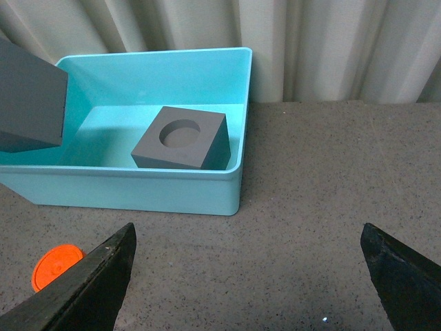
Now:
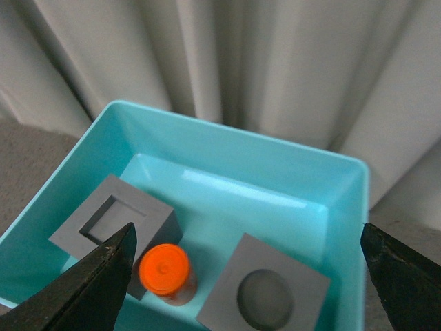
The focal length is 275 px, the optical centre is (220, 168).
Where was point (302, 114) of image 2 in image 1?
[195, 28]
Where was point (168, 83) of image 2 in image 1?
[101, 35]
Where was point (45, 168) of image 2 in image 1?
hidden
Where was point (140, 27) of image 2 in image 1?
out of view
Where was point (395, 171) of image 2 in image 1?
[272, 53]
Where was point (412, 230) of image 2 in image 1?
[309, 106]
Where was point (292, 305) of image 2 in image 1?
[199, 132]
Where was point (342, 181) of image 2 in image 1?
[241, 73]
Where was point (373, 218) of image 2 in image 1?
[279, 105]
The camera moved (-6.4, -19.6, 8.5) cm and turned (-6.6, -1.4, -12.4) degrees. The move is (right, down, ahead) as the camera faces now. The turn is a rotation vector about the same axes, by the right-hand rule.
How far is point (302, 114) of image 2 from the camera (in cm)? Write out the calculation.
Match in image 1: (195, 28)
Lens distortion: small
Corrected for the turn = (195, 28) rotated by (6.6, 1.4, 12.4) degrees = (237, -16)
Disparity in y = -16 − 114 = -130 px
Pixels from centre = -16 − 168 = -184 px
Depth = (focal length × move down − pixels from centre × move ahead) / disparity = (275 × (-19.6) − (-184) × 8.5) / (-130) = (-5390 − (-1564)) / (-130) = -3826 / (-130) = 29.4 cm
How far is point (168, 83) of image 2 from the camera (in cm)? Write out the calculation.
Match in image 1: (101, 35)
Lens distortion: small
Corrected for the turn = (101, 35) rotated by (6.6, 1.4, 12.4) degrees = (137, -29)
Disparity in y = -29 − 83 = -112 px
Pixels from centre = -29 − 168 = -197 px
Depth = (focal length × move down − pixels from centre × move ahead) / disparity = (275 × (-19.6) − (-197) × 8.5) / (-112) = (-5390 − (-1674.5)) / (-112) = -3715.5 / (-112) = 33.2 cm
